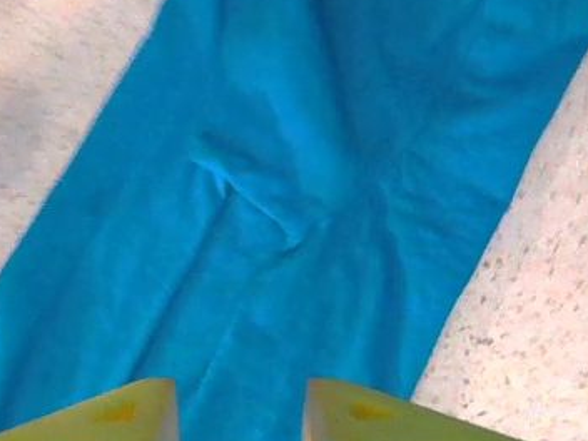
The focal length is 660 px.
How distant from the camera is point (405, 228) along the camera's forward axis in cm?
35.3

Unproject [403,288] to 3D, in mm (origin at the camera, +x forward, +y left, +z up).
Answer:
(344, -55, -34)

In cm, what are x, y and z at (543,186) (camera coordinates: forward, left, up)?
(35.1, -12.9, 1.8)

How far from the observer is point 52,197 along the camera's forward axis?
0.396 meters

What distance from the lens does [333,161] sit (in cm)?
36.2

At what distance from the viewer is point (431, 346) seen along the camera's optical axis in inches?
13.17

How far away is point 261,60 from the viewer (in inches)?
14.44

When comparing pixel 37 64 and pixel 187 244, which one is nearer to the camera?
pixel 187 244

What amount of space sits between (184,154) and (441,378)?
18.6cm

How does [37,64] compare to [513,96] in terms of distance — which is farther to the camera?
[37,64]

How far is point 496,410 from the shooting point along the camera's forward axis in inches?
12.89

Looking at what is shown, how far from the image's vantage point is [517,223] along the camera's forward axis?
349 millimetres

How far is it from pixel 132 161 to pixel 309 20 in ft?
0.441

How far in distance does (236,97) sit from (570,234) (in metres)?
0.194

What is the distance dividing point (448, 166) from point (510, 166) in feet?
0.101

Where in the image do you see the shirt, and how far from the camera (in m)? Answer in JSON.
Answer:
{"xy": [329, 129], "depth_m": 0.359}

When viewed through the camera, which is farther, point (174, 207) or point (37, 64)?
point (37, 64)

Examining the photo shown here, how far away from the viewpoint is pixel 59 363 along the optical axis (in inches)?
14.52
